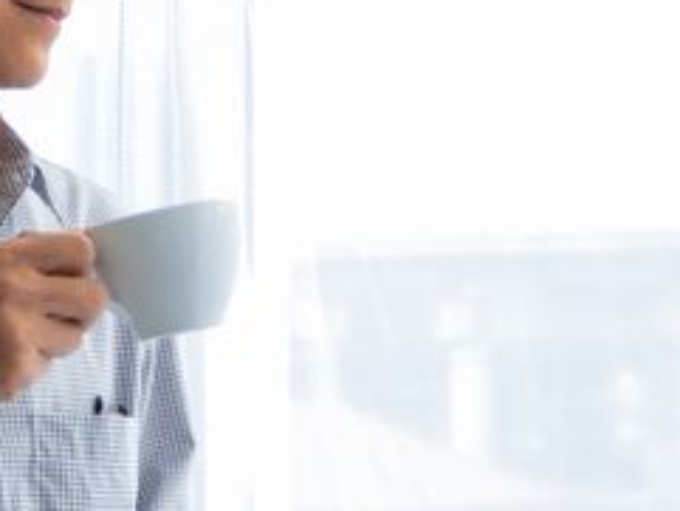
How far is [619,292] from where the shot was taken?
180 centimetres

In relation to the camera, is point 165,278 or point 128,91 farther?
point 128,91

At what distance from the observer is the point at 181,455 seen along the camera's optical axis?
1.55m

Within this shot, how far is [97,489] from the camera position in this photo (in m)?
1.40

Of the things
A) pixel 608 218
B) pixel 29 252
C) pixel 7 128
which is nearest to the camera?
pixel 29 252

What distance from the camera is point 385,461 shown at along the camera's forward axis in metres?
1.99

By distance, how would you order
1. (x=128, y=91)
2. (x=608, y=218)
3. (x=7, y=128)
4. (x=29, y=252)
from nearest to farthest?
(x=29, y=252)
(x=7, y=128)
(x=608, y=218)
(x=128, y=91)

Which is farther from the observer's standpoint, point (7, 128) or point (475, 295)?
point (475, 295)

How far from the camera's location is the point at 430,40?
1929 millimetres

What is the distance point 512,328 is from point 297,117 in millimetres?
329

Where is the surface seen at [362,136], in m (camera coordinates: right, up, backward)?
(0.02, 0.12, -1.99)

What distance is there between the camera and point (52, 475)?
4.50ft

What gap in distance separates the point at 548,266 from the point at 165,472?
46 centimetres

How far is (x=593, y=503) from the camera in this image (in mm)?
1824

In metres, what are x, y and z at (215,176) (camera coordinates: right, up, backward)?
(-0.13, 0.08, -2.11)

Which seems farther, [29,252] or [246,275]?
[246,275]

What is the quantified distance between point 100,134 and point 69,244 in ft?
3.81

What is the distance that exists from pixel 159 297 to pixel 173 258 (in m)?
0.02

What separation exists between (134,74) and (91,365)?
2.63 ft

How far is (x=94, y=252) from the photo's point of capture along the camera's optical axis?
1095mm

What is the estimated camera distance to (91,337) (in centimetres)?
145

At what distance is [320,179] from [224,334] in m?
0.20

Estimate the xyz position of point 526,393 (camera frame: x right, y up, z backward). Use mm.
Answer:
(166, -124, -1863)
